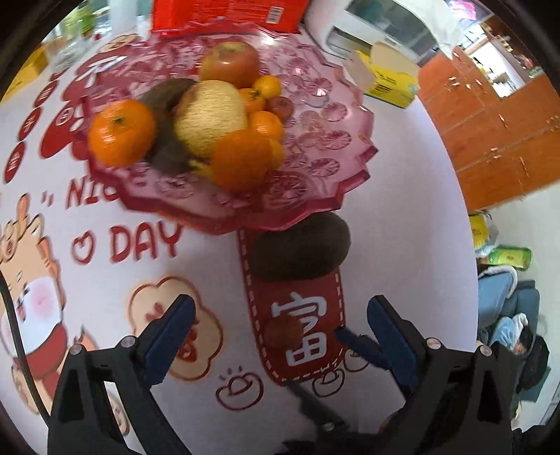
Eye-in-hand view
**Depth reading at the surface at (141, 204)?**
Its depth is about 10.0 cm.

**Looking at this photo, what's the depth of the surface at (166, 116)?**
13.3 cm or so.

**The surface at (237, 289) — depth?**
Estimated at 17.6 cm.

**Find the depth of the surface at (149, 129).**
10.1 cm.

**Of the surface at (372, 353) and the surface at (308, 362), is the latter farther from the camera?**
Yes.

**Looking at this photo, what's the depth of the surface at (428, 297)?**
Roughly 25.9 cm.

